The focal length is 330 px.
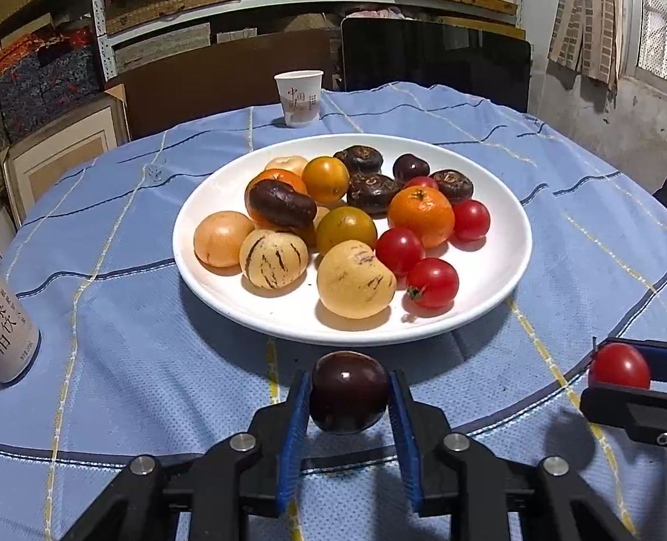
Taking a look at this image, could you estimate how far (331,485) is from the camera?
12.4cm

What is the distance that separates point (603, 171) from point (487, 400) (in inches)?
16.64

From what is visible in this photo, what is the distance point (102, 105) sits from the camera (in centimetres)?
91.7

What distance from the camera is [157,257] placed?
251mm

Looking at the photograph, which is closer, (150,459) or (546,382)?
(150,459)

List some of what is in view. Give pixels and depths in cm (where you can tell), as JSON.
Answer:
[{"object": "paper cup", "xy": [298, 98], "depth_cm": 43.9}, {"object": "white plate", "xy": [504, 272]}, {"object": "red tomato", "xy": [620, 366], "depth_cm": 8.8}, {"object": "dark purple plum", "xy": [349, 399], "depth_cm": 10.0}]

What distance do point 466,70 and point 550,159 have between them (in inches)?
46.16

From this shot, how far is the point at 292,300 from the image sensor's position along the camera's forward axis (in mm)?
195

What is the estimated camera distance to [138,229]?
0.29 m

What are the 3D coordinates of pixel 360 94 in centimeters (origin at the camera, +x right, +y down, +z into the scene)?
(5.2, -36.5, 61.7)

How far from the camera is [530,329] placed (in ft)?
0.59

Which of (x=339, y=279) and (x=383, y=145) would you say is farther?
(x=383, y=145)

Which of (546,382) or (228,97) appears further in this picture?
(228,97)

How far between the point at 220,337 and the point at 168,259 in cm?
10.2

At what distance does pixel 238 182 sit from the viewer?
0.923ft

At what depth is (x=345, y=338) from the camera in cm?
14.0

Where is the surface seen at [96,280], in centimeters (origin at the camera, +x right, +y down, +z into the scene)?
(-20.5, 0.4, 23.5)
